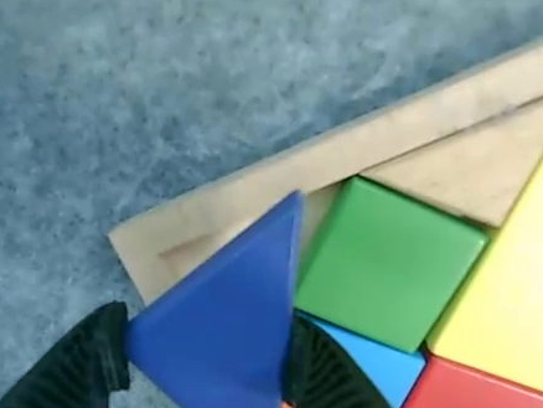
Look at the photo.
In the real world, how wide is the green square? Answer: 1.4 in
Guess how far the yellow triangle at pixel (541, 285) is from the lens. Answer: 5.2 in
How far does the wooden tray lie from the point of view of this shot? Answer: 5.4 in
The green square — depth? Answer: 5.3 in
